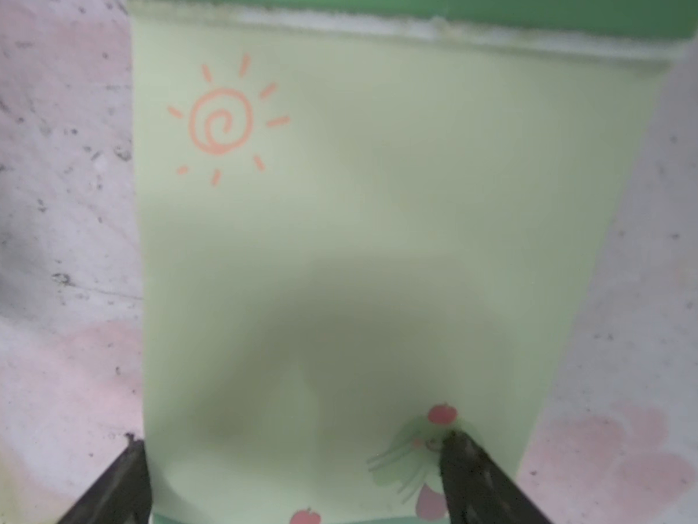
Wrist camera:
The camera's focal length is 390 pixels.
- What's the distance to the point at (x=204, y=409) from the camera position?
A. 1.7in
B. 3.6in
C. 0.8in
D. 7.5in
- B.
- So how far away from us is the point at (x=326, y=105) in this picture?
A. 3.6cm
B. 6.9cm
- B.
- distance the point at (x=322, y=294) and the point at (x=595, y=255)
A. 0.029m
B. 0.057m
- B.
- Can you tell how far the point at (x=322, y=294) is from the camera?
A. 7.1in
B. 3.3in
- B.
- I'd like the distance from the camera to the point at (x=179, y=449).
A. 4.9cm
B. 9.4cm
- B.
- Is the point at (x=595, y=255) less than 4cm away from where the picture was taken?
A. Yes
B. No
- B.
